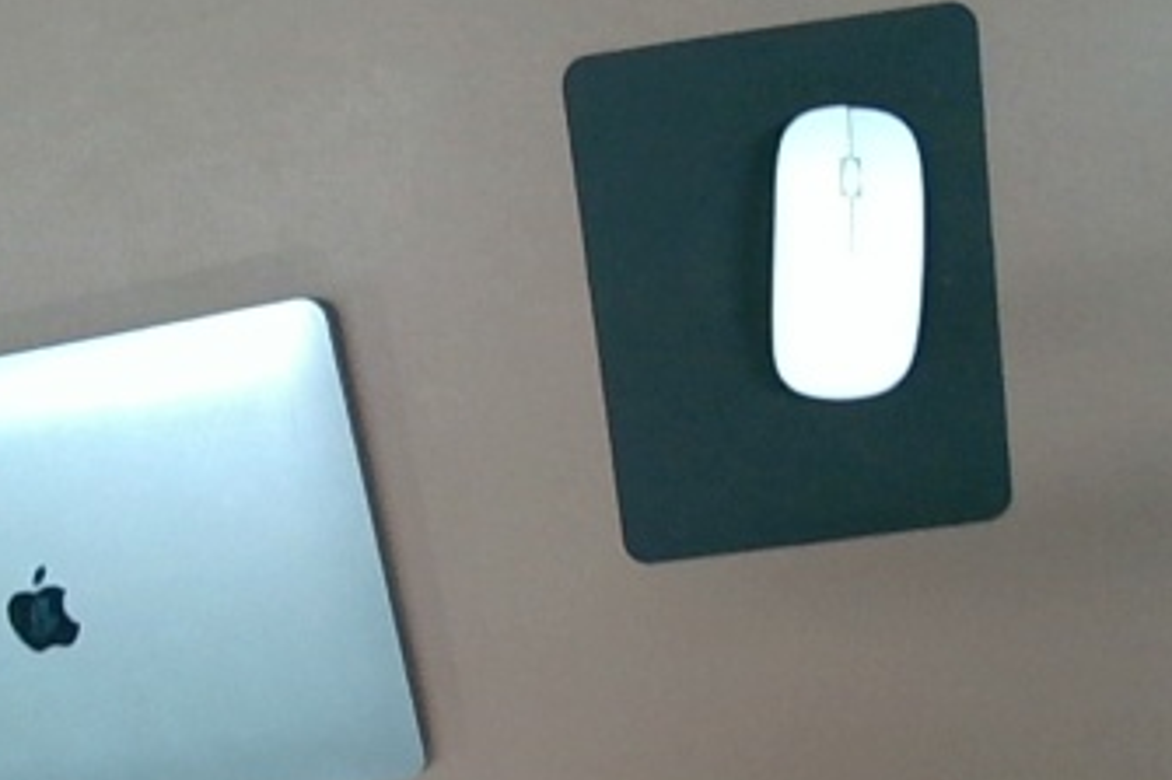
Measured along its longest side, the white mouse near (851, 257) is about 11 centimetres.
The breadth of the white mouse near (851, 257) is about 6 centimetres.
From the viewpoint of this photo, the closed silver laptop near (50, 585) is 58 centimetres away.
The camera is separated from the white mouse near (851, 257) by 52 centimetres.
